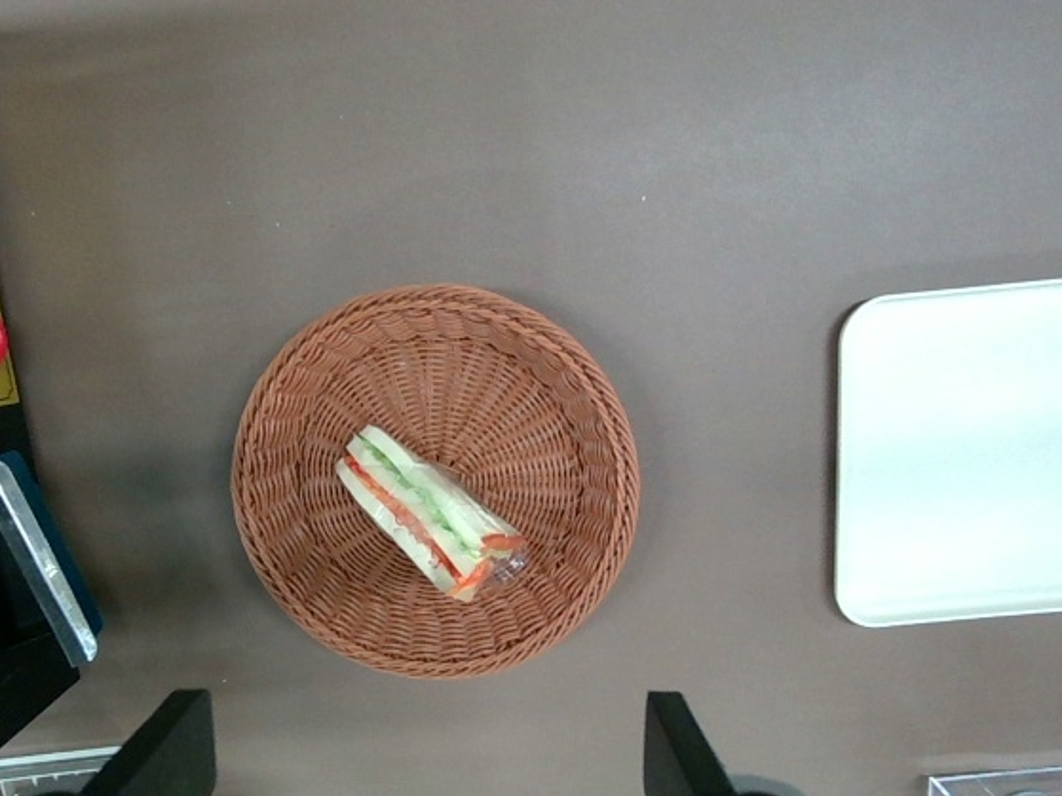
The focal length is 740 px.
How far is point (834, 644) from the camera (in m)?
0.614
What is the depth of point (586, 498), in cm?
56.7
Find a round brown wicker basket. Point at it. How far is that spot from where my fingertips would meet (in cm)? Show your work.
Where the fingertips would meet: at (434, 702), depth ≈ 16.3 cm
Round brown wicker basket: at (456, 369), depth ≈ 55.0 cm
Ahead = object depth - fingertip depth = 55.0 - 16.3 = 38.7 cm
Right of the fingertips ≈ -1.2 cm
Down from the fingertips ≈ -12.4 cm
Total distance = √(ahead² + right² + down²) = √(38.7² + (-1.2)² + (-12.4)²) = 40.7 cm
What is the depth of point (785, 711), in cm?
63.0
